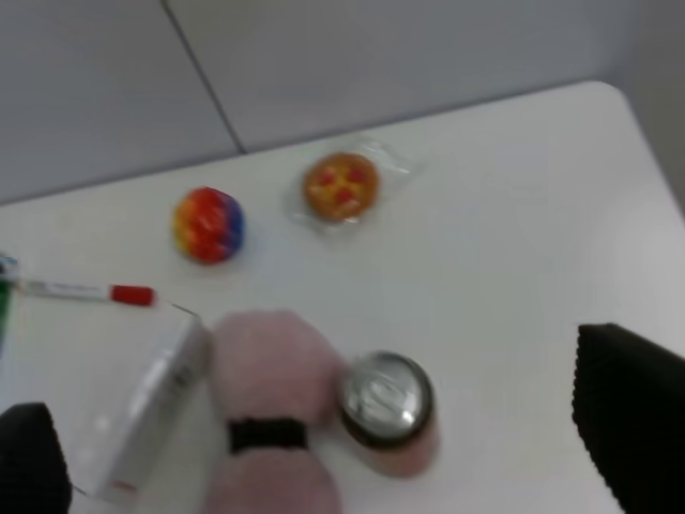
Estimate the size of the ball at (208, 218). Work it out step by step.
Real size ≈ 7.0 cm
Opposite edges: (208, 187), (208, 263)
Apparent size = 263 − 187 = 76 px
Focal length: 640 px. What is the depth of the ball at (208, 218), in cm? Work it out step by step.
Distance = focal length × real size / apparent size = 640 × 7.0 / 76 = 58.9 cm
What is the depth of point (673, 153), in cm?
69.2
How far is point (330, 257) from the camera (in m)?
0.59
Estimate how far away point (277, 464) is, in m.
0.42
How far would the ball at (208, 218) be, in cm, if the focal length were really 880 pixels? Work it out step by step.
Distance = focal length × real size / apparent size = 880 × 7.0 / 76 = 81.1 cm
